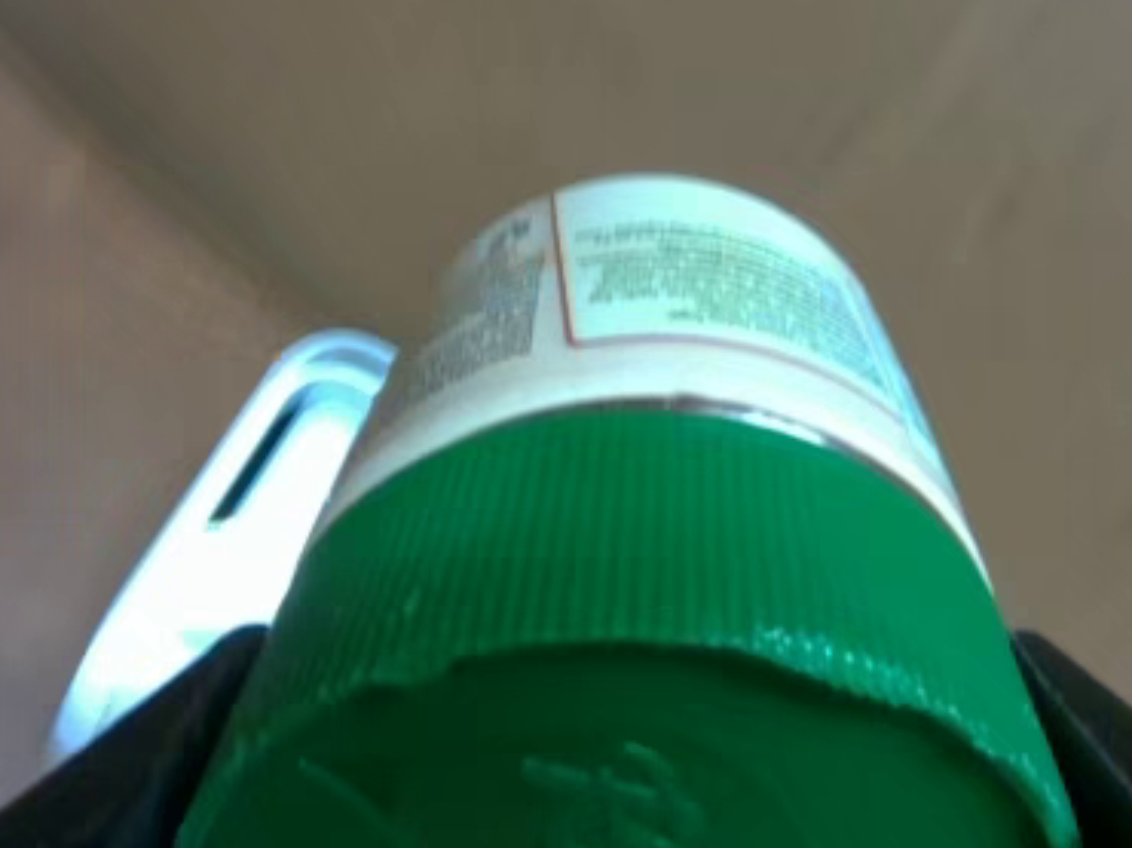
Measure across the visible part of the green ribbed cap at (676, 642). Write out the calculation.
Actual size ≈ 5.5 cm
Opposite edges: (267, 642), (1008, 642)
Size in pixels = 1008 − 267 = 741 px
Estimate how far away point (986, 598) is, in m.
0.083
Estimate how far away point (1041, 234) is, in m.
0.267
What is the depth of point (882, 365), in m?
0.100
